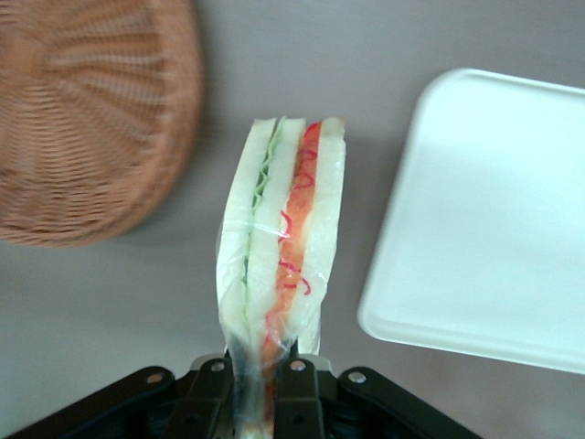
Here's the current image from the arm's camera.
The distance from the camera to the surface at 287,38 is 27.3 cm.
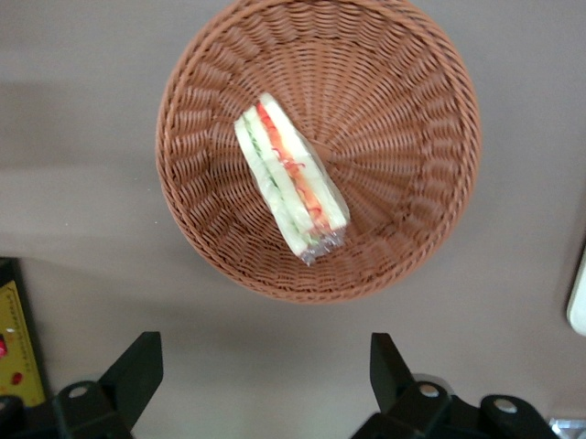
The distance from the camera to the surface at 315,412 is 49.6 cm.
